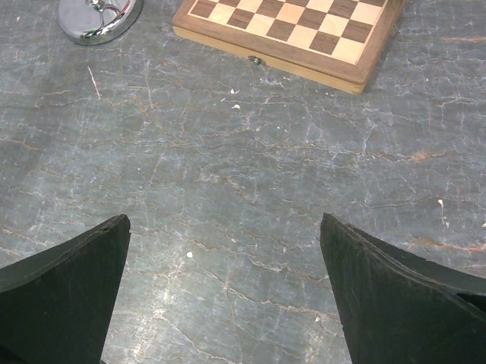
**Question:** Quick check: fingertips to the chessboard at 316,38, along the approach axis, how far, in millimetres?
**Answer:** about 332 mm

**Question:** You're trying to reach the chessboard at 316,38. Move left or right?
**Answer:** right

